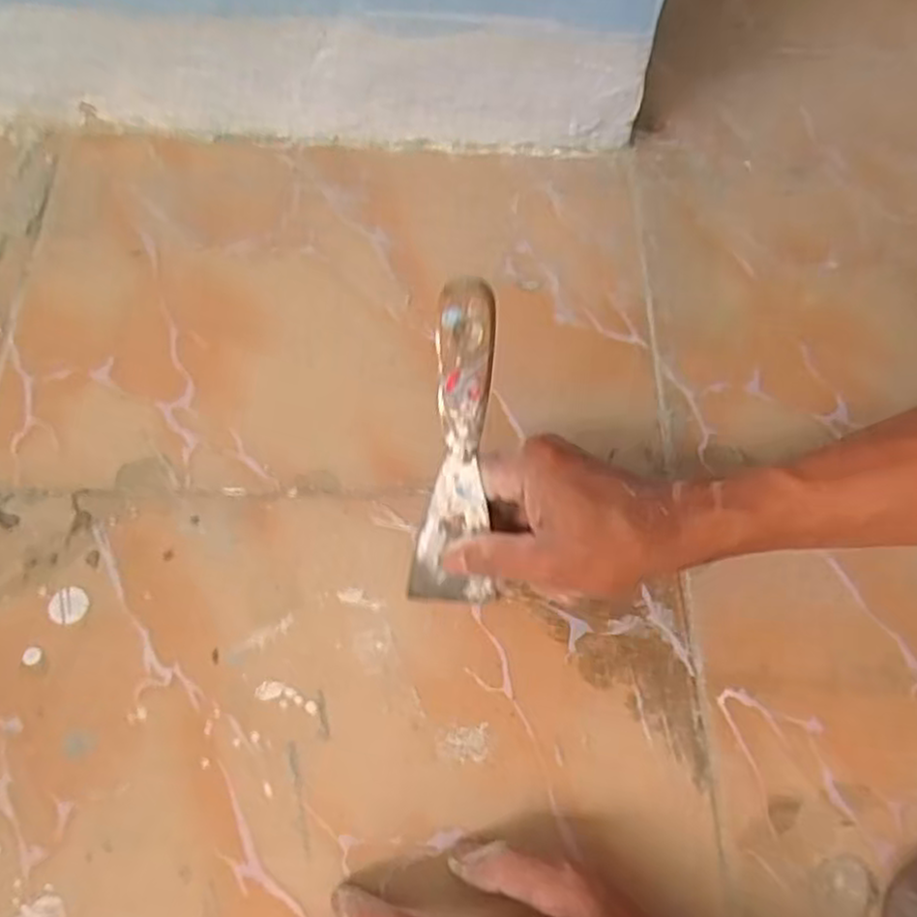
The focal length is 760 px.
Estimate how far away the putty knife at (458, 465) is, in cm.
37.3
